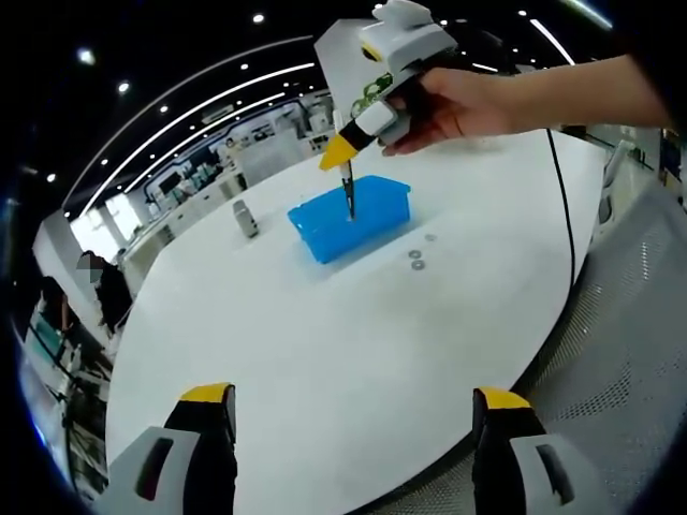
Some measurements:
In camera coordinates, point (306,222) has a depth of 373 mm.
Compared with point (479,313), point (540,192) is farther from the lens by 117 mm.
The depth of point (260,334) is 248 mm.
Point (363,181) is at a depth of 385 mm.
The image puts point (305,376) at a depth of 193 mm.
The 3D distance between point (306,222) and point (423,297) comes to 244 mm.
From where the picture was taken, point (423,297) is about 223 mm away.
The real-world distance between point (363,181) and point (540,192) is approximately 352 mm.
